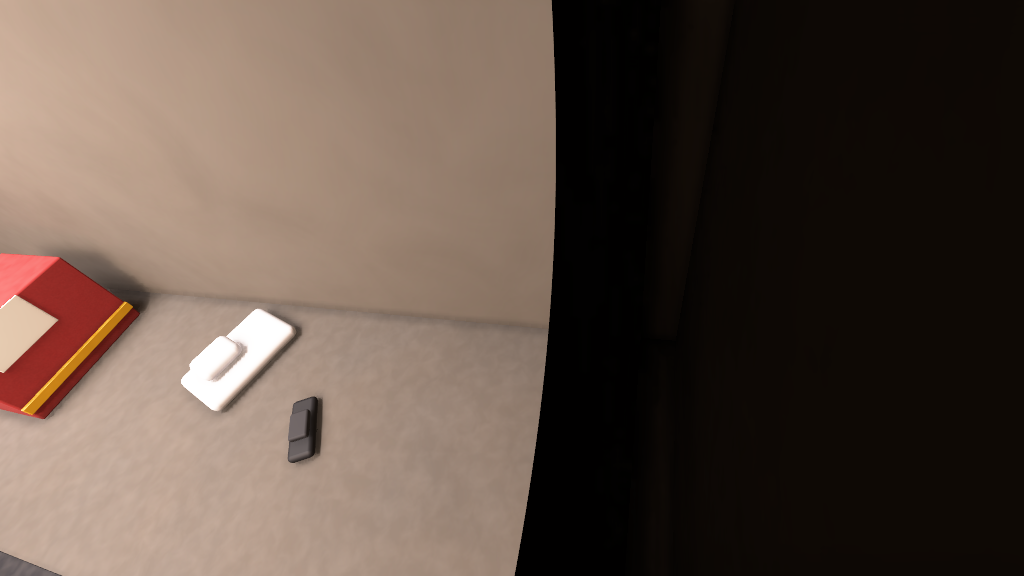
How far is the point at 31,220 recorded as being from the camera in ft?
5.439

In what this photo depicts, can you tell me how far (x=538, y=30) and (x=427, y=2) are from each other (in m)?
0.189

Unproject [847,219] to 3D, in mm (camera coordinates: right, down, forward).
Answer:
(171, -35, 220)

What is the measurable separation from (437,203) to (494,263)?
0.236m

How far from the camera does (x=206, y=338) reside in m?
1.682

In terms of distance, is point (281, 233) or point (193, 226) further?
point (193, 226)

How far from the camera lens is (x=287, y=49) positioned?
83.6 centimetres

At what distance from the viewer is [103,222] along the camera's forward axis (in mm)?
1539

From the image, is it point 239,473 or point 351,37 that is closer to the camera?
point 351,37

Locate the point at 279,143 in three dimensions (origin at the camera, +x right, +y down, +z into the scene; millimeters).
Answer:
(-557, -346, 1036)

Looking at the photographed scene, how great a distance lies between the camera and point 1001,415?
0.391 feet

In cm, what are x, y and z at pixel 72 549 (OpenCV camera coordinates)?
(-126.0, 74.9, 124.0)

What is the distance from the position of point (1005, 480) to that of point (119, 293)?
8.799ft

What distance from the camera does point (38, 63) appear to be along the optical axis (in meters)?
1.016

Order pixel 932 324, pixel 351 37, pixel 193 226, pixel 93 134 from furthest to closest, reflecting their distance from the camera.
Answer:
pixel 193 226, pixel 93 134, pixel 351 37, pixel 932 324

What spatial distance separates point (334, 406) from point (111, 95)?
0.988 meters

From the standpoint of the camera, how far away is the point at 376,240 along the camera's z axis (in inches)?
49.08

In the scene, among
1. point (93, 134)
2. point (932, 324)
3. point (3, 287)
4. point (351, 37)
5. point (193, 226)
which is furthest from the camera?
point (3, 287)

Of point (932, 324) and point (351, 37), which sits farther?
point (351, 37)

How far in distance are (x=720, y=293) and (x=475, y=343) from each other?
0.952m

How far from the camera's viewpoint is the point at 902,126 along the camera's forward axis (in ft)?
0.578

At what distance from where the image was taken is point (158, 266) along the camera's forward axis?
5.620 ft

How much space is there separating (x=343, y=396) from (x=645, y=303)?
0.980 m
